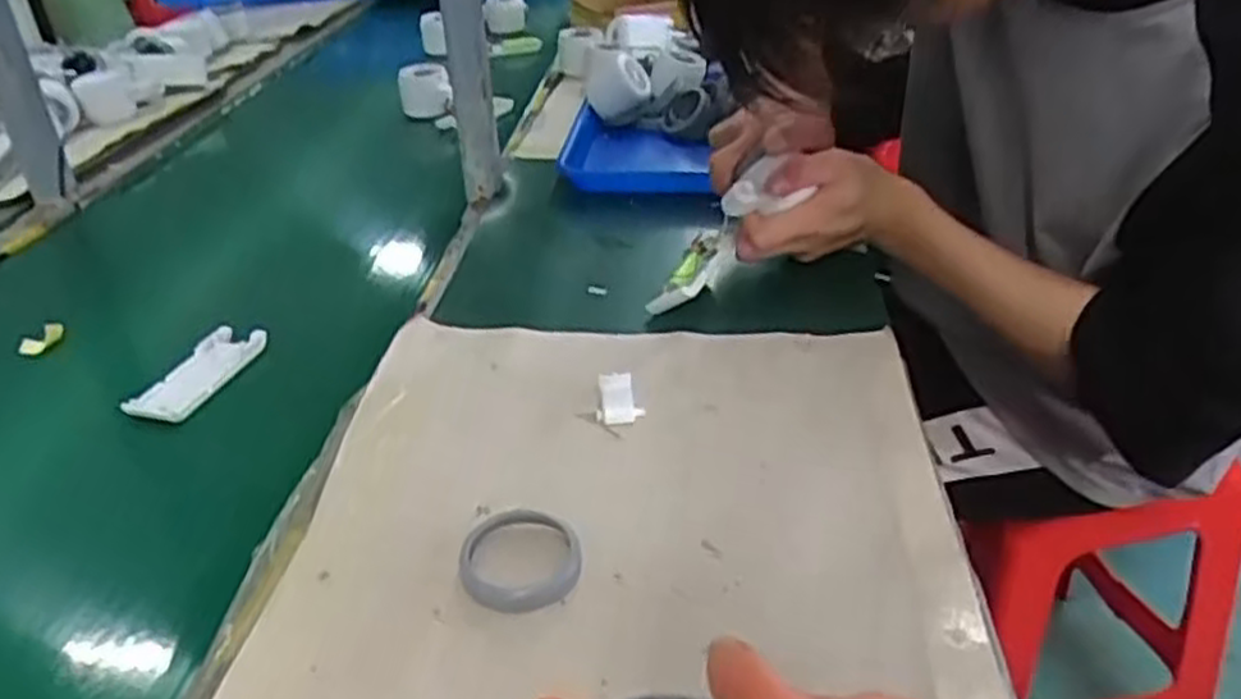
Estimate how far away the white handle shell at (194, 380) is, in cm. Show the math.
Opposite edges: (143, 419), (260, 328)
Actual size ≈ 10.1 cm
Size in pixels = sqrt((260 - 143)^2 + (419 - 328)^2) = 148 px
Focal length ≈ 930 px
Distance from the camera = focal length * actual size / size in pixels = 930 * 10.1 / 148 = 63.5 cm
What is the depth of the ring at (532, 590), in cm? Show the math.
Opposite edges: (458, 561), (582, 561)
Actual size ≈ 6.0 cm
Size in pixels = 582 - 458 = 124 px
Distance from the camera = focal length * actual size / size in pixels = 930 * 6.0 / 124 = 45.0 cm
